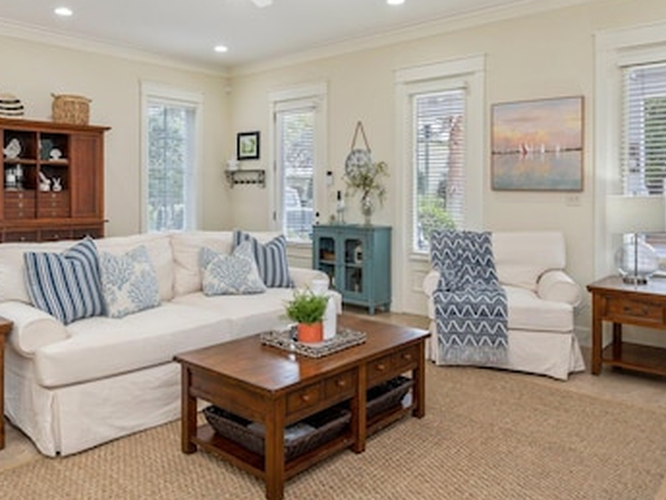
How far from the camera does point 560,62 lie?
4609 millimetres

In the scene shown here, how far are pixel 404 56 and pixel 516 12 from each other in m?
1.15

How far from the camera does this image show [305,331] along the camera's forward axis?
9.69 ft

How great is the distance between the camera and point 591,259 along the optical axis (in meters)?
4.61

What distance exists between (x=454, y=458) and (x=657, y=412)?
140 cm

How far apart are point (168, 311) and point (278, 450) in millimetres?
1444

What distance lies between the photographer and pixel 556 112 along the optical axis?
4644mm

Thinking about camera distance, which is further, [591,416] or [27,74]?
[27,74]

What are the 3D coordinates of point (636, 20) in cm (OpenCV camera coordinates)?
(226, -173, 421)

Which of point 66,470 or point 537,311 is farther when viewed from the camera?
point 537,311

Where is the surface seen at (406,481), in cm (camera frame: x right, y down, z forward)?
(31, 100, 259)

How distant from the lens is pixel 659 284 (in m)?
4.04

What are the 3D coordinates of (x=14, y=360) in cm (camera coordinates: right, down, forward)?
(-167, 57, 298)

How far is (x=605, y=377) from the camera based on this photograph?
13.2 feet

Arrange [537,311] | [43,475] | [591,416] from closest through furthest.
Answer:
1. [43,475]
2. [591,416]
3. [537,311]

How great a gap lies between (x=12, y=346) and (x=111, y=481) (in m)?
0.92

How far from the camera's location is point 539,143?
15.6 feet

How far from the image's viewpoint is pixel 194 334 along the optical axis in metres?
3.28

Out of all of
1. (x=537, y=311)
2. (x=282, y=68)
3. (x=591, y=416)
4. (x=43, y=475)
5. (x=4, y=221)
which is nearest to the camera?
(x=43, y=475)

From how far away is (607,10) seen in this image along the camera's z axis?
434cm

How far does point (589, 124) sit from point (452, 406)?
100 inches

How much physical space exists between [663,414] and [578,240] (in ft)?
5.39

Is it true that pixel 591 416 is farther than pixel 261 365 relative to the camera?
Yes
